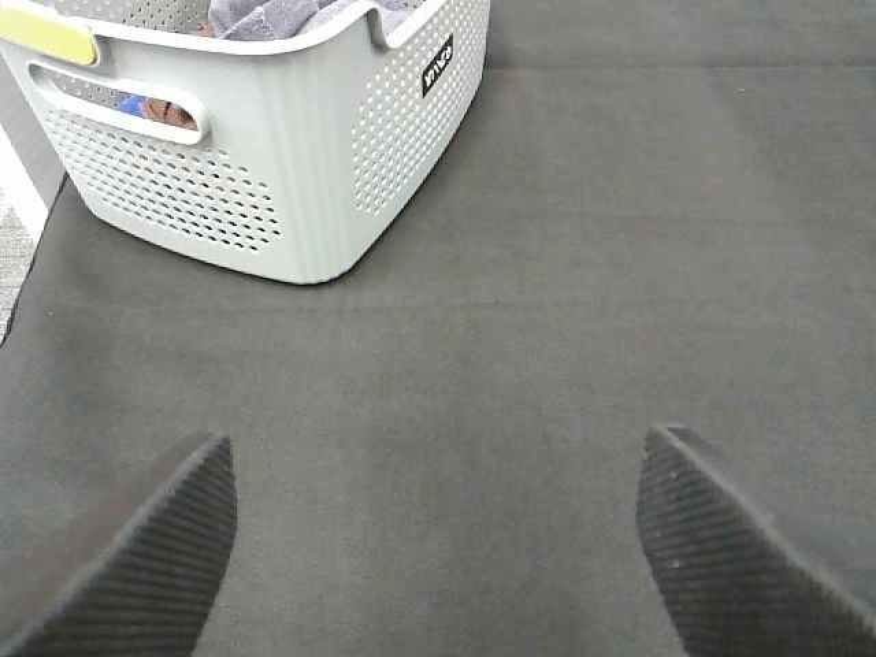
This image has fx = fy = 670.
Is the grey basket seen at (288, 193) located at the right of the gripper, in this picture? Nope
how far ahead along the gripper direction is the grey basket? About 30.6 cm
